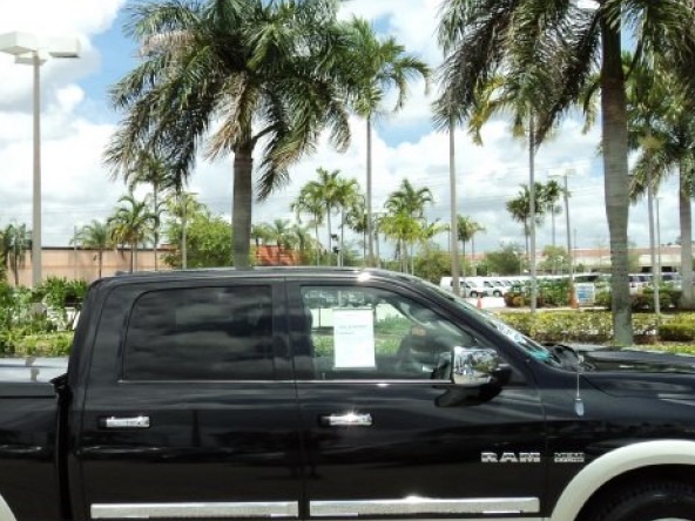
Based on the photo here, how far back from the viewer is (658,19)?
569 inches

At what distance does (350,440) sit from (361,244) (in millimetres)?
69781

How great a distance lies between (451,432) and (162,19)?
1453 cm

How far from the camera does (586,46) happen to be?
16237mm

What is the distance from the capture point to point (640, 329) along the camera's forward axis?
71.4 feet

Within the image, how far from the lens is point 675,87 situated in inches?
613

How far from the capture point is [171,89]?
16968mm

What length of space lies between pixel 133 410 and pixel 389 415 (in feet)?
3.92

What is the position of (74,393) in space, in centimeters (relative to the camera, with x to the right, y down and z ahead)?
(-130, 64, 425)

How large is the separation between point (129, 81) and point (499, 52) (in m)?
7.15

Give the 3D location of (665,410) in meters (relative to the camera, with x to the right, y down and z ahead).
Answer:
(1.48, 0.70, 4.44)

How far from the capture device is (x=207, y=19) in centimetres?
1711

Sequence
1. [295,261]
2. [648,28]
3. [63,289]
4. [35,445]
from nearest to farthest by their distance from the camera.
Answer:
[35,445]
[648,28]
[63,289]
[295,261]

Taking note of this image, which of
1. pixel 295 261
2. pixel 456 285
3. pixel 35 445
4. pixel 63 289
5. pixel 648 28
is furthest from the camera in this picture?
pixel 295 261

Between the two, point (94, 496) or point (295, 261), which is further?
point (295, 261)

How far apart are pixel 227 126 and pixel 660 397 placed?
43.7ft

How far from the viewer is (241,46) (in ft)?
56.5

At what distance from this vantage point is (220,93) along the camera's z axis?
678 inches

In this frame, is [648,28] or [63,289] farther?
[63,289]

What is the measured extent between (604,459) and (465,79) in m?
12.4

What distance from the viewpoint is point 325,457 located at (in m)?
4.23

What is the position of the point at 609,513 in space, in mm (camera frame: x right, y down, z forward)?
(1206, 1170, 4382)

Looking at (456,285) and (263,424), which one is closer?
(263,424)
